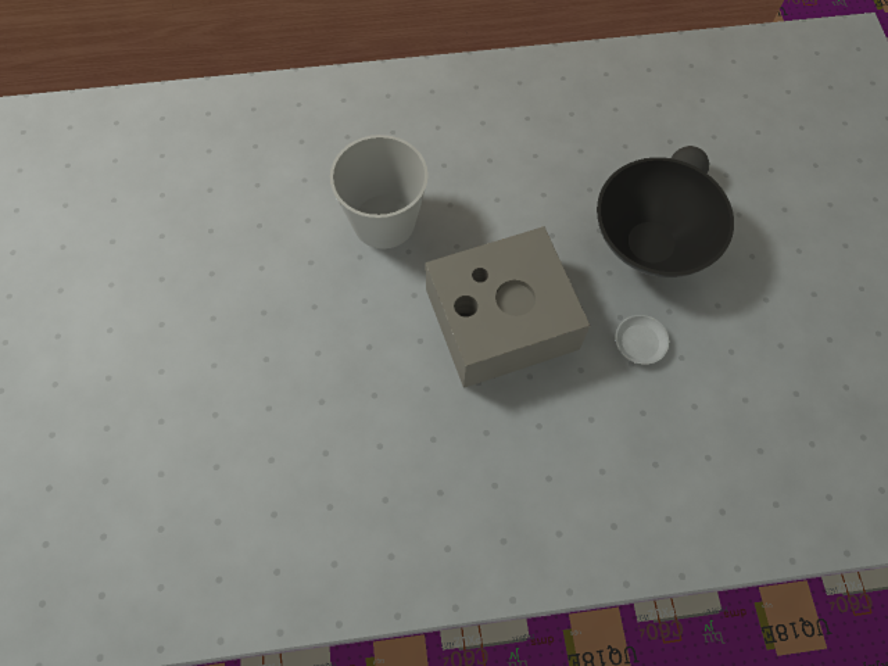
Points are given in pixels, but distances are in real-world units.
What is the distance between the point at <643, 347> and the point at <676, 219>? 6 in
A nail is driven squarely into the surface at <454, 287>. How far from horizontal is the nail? 90 deg
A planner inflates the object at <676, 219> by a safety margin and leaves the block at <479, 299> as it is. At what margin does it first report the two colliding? 2 in
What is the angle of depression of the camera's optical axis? 67 deg
